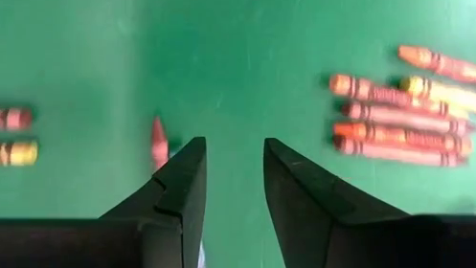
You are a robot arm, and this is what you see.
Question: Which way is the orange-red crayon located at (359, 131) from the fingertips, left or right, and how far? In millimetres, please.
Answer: right 71 millimetres

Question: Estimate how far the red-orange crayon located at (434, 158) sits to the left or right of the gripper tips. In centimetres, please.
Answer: right 12.2 centimetres

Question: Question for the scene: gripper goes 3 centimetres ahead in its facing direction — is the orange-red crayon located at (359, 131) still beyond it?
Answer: yep

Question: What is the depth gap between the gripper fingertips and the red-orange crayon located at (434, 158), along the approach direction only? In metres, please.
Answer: around 0.064 metres

